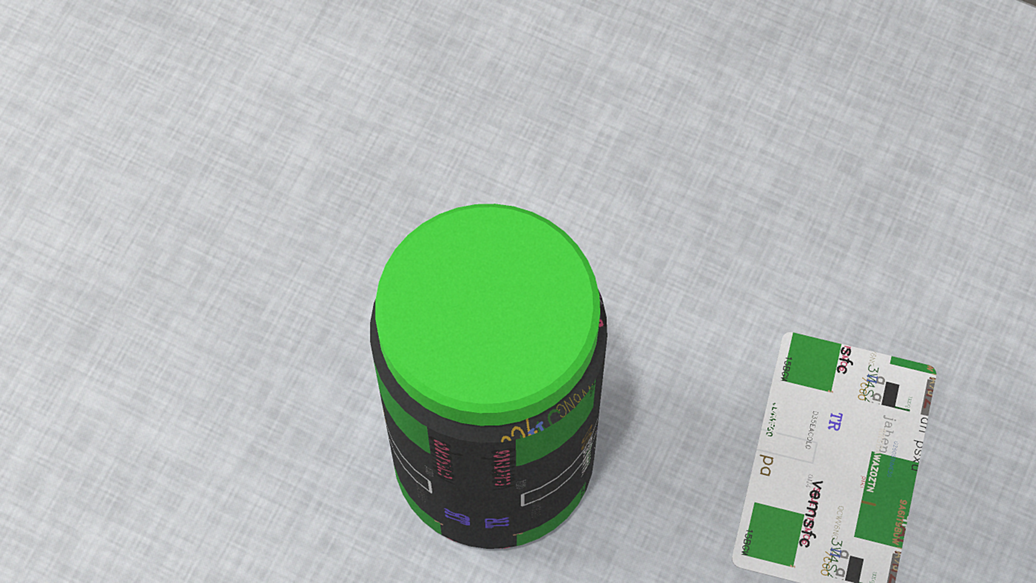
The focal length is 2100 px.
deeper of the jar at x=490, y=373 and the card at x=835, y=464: The card
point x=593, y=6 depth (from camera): 0.774 meters
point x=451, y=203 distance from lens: 0.744 meters
